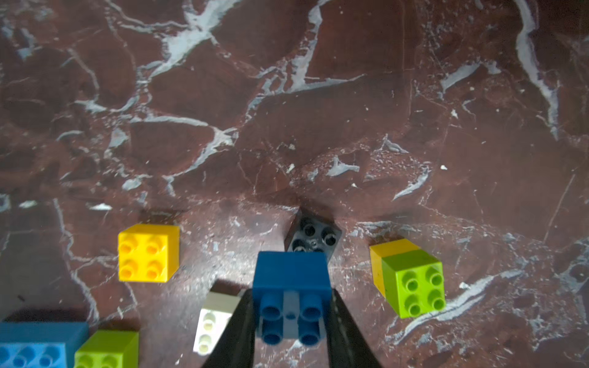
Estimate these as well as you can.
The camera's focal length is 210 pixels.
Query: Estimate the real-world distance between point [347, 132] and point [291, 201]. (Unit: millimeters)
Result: 66 mm
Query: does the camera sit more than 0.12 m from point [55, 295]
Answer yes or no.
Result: Yes
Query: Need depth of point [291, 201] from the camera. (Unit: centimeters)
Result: 16.2 cm
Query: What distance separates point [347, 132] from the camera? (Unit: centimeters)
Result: 16.0 cm
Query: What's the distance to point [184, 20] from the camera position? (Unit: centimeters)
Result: 14.3 cm
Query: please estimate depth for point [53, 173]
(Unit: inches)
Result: 5.8 in
